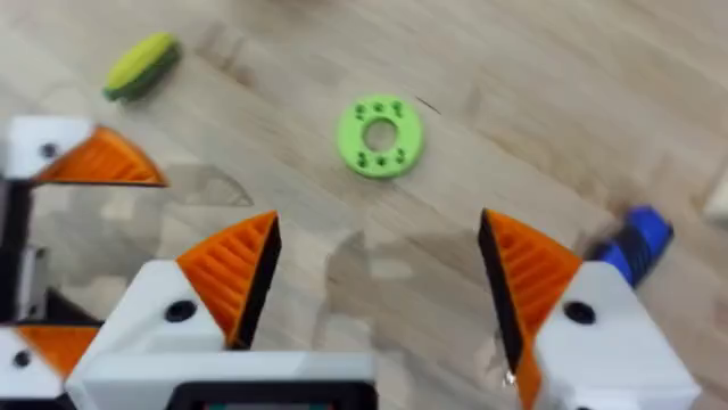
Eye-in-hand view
| depth to the surface at [424, 156] | 44 centimeters |
| the surface at [694, 108]/the surface at [50, 376] farther from lens | the surface at [694, 108] |
| the surface at [180, 92] ↔ the surface at [694, 108] distance | 55 centimeters |
| distance between the surface at [424, 357] and the surface at [347, 177] | 20 centimeters |
